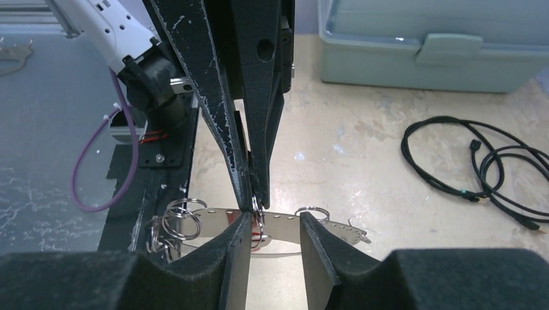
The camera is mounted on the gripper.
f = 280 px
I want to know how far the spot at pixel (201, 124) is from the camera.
Around 51.0 centimeters.
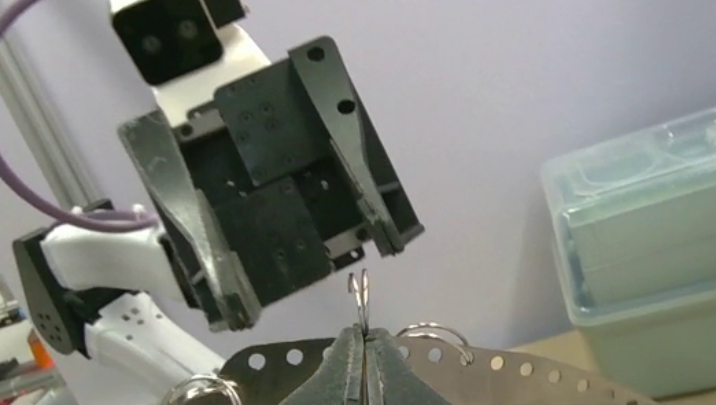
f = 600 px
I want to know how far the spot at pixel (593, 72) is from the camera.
Around 67.2 centimeters.
